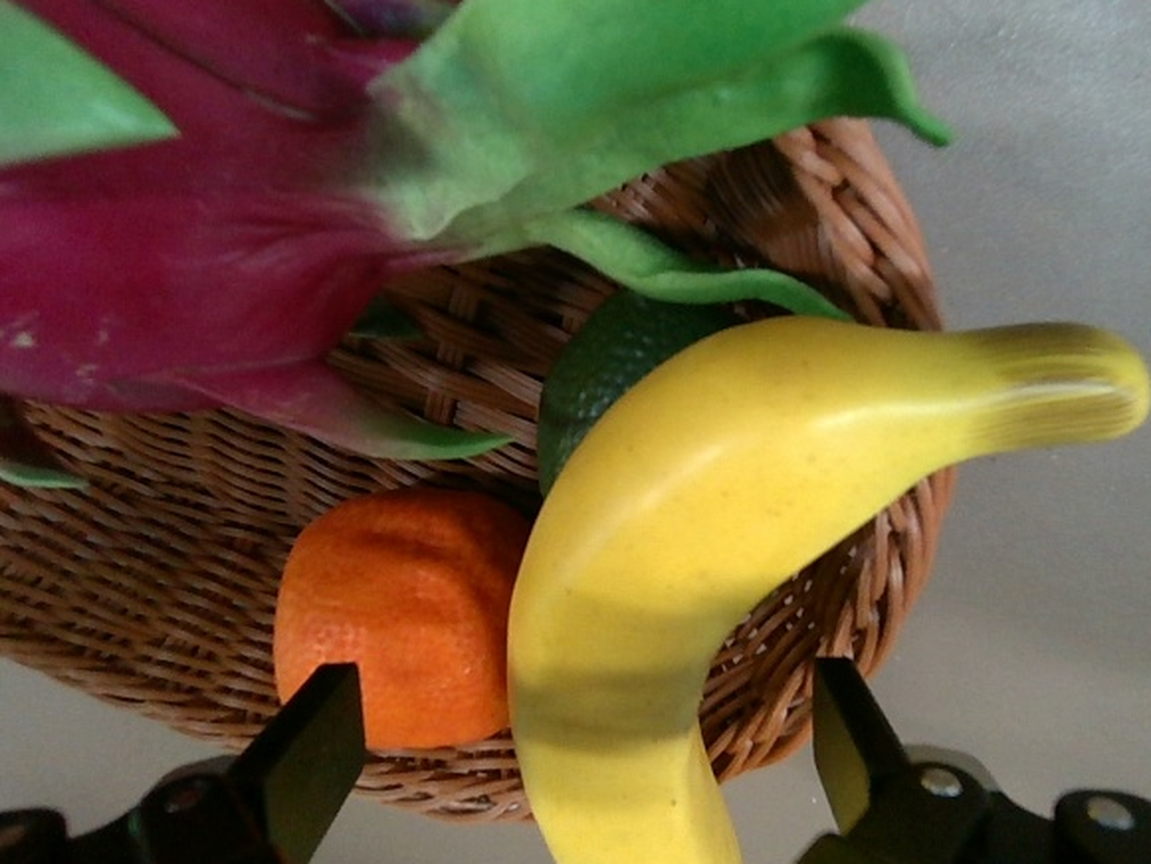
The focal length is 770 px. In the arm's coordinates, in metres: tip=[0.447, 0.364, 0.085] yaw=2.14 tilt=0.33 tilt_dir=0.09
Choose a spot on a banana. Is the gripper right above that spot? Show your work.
Banana: at (781, 431)
Going straight down, the gripper lands at: (588, 674)
Error right in the picture ≈ 0.035 m
Error up in the picture ≈ 0.073 m
Picture right, in the arm's axes = (cos(yaw), sin(yaw)) = (cos(2.14), sin(2.14)) = (-0.539, 0.842)
Picture up, in the arm's axes = (-sin(yaw), cos(yaw)) = (-0.842, -0.539)
Move = error right · picture right + error up · picture up = 0.035 · (-0.539, 0.842) + 0.073 · (-0.842, -0.539) = (-0.080, -0.010) m
Target = tip + move = (0.447, 0.364) + (-0.080, -0.010) = (0.367, 0.354) m
Distance to move = √((-0.080)² + (-0.010)²) = 0.081 m
Lined up (within 0.02 m)? 0.081 ≥ 0.02, so no
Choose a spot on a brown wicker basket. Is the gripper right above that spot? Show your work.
Brown wicker basket: at (139, 581)
Going straight down, the gripper lands at: (588, 674)
Error right in the picture ≈ -0.155 m
Error up in the picture ≈ -0.027 m, ignoring height (the point only appears above the landing spot because of the viewpoint)
Picture right, in the arm's axes = (cos(yaw), sin(yaw)) = (cos(2.14), sin(2.14)) = (-0.539, 0.842)
Picture up, in the arm's axes = (-sin(yaw), cos(yaw)) = (-0.842, -0.539)
Move = error right · picture right + error up · picture up = -0.155 · (-0.539, 0.842) + (-0.027) · (-0.842, -0.539) = (0.106, -0.116) m
Target = tip + move = (0.447, 0.364) + (0.106, -0.116) = (0.553, 0.248) m
Distance to move = √(0.106² + (-0.116)²) = 0.157 m
Lined up (within 0.02 m)? 0.157 ≥ 0.02, so no
